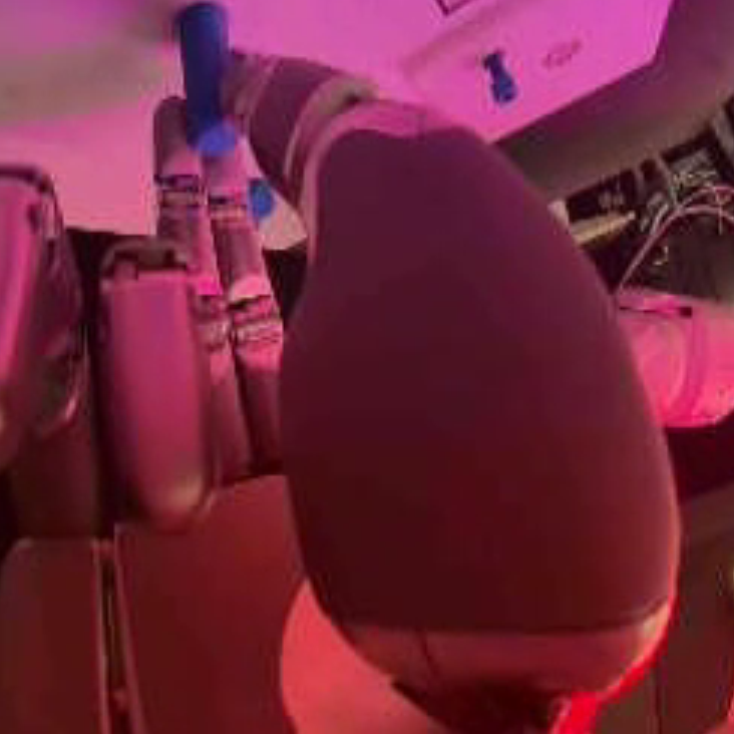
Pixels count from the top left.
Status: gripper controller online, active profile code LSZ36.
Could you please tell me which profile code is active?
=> LSZ36
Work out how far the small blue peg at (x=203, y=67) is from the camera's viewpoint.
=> approx. 9.7 cm
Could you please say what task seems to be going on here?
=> Handling a blue peg-like object with a gripper
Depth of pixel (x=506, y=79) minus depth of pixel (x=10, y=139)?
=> approx. 5.5 cm
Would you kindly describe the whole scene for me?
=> A large, dark, rounded piece of equipment fills the middle of the view, with jointed finger-like parts to its left. Blue objects can be seen near the top, against pale surfaces, and some thin wires are visible on the right. Everything is bathed in pink and red light.
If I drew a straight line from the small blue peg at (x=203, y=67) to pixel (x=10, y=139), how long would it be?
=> approx. 10.6 cm
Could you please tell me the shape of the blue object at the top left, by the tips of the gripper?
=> Roughly cylindrical, like a short rod
